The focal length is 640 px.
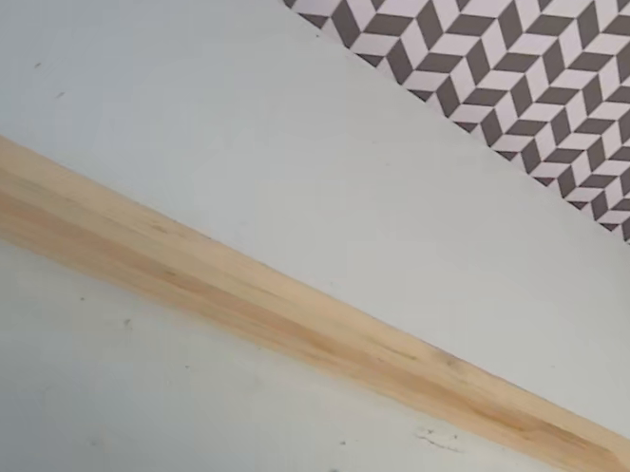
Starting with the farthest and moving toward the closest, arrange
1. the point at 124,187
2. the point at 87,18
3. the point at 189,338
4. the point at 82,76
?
the point at 87,18, the point at 82,76, the point at 124,187, the point at 189,338

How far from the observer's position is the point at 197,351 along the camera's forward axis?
1.000ft

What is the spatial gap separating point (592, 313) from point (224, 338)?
33.5 centimetres

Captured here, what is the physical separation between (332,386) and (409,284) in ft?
0.332

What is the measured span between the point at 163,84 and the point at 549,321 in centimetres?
30.6

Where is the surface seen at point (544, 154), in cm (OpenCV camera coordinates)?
(21.2, -7.0, 55.7)

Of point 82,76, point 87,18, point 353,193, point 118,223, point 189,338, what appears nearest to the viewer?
point 118,223

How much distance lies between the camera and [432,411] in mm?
348

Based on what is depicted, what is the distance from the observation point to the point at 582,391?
1.449 ft

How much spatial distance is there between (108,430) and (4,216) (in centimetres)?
8.7

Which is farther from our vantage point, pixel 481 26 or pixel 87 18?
pixel 481 26

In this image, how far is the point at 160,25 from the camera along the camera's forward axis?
0.417 meters

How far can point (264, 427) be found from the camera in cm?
30.0

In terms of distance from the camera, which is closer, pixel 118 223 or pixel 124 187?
pixel 118 223

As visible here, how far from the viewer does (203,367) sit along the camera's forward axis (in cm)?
30.2

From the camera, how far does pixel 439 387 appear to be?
0.333 metres

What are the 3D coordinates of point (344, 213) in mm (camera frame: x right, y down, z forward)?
(23, -12, 412)

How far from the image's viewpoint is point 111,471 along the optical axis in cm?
26.1

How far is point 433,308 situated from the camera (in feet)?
1.340

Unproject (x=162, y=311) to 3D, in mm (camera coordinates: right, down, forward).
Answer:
(-61, 32, 307)

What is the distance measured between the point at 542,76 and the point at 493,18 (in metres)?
0.066

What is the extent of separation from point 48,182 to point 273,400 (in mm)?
125

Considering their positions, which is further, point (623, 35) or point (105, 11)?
point (623, 35)
